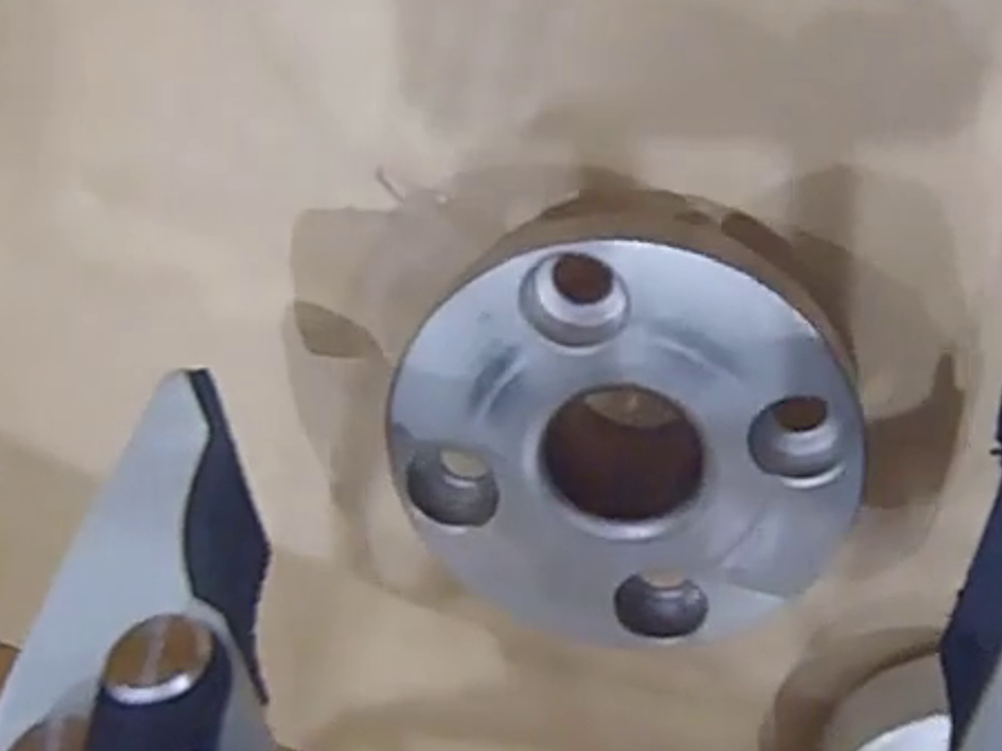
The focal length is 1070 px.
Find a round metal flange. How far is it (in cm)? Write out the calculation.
Pixel: (622, 424)
Edges: (466, 279), (799, 591)
Apparent size = sqrt((799 - 466)^2 + (591 - 279)^2) = 456 px
Physical size: about 5.4 cm
Distance from the camera = focal length * physical size / apparent size = 1070 * 5.4 / 456 = 12.7 cm
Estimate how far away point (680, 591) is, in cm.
13.4
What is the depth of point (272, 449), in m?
0.16
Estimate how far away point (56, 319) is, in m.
0.15
